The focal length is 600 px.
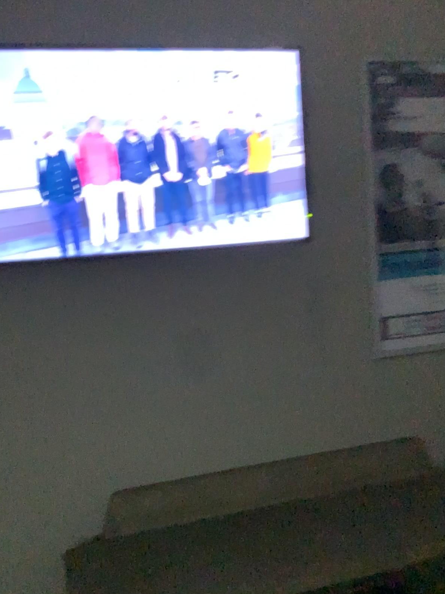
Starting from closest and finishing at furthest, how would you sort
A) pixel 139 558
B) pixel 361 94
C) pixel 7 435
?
pixel 139 558 < pixel 7 435 < pixel 361 94

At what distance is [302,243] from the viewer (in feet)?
7.88

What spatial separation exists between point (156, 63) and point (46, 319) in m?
0.98

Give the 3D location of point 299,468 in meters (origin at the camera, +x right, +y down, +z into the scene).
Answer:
(0.31, 0.69, 2.42)

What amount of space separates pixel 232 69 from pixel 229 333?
3.23 feet

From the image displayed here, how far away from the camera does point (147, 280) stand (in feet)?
7.32

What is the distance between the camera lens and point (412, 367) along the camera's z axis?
257 centimetres

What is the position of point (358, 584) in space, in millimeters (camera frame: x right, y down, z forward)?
(562, 1185, 2487)

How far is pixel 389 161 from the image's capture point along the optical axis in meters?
2.51

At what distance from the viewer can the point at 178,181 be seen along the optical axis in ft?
7.14

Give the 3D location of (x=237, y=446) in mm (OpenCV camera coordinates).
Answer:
(60, 592, 2380)

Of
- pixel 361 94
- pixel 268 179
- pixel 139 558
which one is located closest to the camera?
pixel 139 558

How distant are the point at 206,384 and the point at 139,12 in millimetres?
1388

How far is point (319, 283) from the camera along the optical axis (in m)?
2.44

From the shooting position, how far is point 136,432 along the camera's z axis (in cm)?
225

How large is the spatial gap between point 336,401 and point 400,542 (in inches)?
24.9

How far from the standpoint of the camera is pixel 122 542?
2123mm

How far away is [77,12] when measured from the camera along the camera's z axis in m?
2.10

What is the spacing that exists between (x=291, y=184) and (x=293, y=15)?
25.7 inches

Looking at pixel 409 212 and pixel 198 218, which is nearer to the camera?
pixel 198 218

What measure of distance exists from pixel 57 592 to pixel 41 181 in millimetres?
1476

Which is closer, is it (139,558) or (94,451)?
(139,558)
